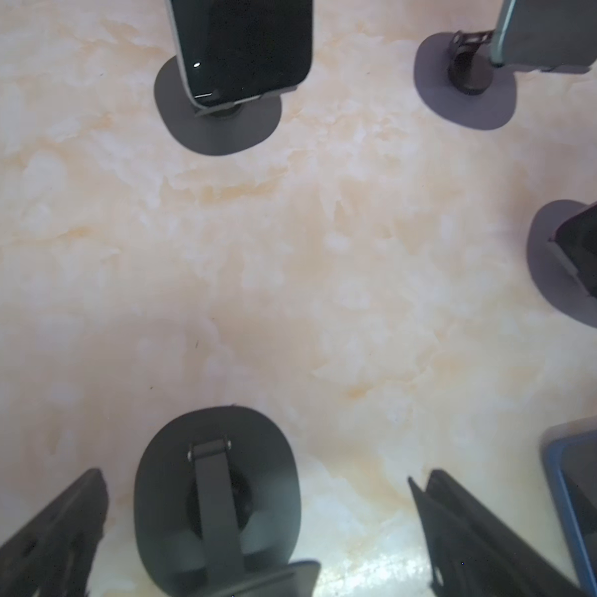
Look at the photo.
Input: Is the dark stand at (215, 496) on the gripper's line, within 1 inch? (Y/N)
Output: N.
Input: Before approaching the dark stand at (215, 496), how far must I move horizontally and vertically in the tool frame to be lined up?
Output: Left 1.9 cm and down 5.4 cm.
